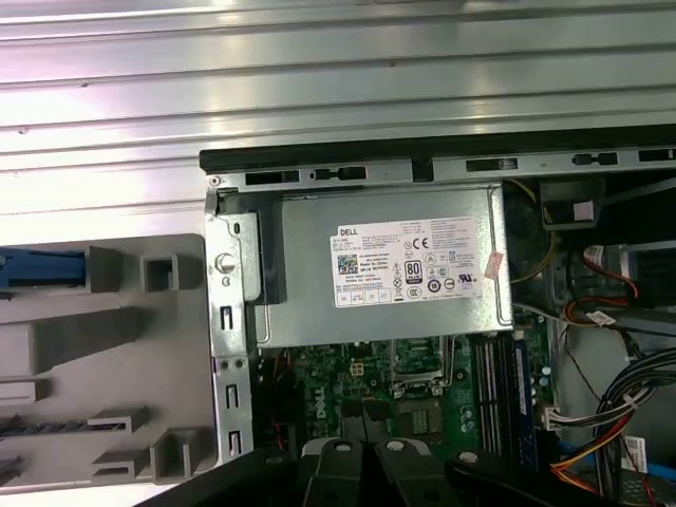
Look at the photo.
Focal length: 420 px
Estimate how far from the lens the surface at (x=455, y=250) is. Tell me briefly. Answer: Measured from the camera, the surface at (x=455, y=250) is 8.7 inches away.
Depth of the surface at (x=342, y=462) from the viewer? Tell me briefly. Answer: The distance between the lens and the surface at (x=342, y=462) is 4.1 inches.
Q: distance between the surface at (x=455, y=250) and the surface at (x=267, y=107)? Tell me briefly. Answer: The surface at (x=267, y=107) lies at a distance from the surface at (x=455, y=250) of about 9.5 inches.
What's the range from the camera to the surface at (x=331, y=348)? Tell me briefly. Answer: The depth of the surface at (x=331, y=348) is 14.1 inches.
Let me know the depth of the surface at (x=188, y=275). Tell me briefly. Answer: The camera sees the surface at (x=188, y=275) at a depth of 13.7 inches.
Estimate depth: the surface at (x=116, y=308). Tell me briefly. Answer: Looking through the camera, the surface at (x=116, y=308) is about 13.3 inches away.
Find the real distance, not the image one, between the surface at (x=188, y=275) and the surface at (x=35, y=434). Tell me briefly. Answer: The Euclidean distance from the surface at (x=188, y=275) to the surface at (x=35, y=434) measures 7.0 inches.
